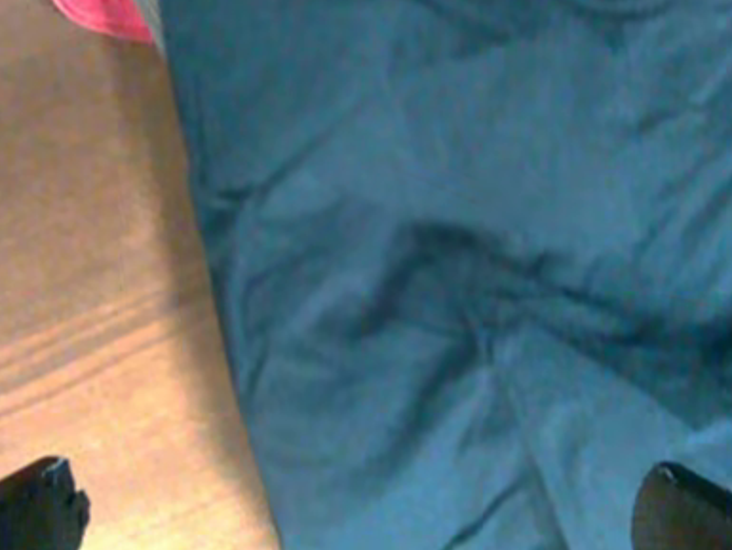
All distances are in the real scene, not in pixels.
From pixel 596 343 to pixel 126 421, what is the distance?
0.639 ft

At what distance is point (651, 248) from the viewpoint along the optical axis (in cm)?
21.7

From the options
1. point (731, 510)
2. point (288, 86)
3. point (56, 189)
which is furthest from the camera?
point (56, 189)

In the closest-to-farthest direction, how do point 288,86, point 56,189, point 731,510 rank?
point 731,510
point 288,86
point 56,189

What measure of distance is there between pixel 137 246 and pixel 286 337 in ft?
0.311

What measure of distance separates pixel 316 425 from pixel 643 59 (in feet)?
0.539

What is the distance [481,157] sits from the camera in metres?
0.206

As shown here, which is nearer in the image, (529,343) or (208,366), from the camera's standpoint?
(529,343)

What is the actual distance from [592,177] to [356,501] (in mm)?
136

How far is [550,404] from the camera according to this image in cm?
20.4

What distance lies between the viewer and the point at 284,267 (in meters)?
0.210

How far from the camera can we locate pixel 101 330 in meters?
0.264

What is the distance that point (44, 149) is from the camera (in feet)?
0.853

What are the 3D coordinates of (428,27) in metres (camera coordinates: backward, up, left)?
(-0.194, 0.078, -0.020)

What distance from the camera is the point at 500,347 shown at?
0.680 ft

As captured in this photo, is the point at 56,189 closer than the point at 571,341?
No

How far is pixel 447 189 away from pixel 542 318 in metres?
0.054

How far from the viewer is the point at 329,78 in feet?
0.641

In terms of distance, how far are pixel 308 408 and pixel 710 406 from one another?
13.5cm

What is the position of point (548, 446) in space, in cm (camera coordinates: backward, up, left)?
(-20.3, -5.6, -6.0)

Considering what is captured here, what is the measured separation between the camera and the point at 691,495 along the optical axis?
3.21 inches

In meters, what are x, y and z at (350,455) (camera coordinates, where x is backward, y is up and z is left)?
(-0.209, -0.061, 0.005)

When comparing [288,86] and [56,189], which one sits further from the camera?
[56,189]
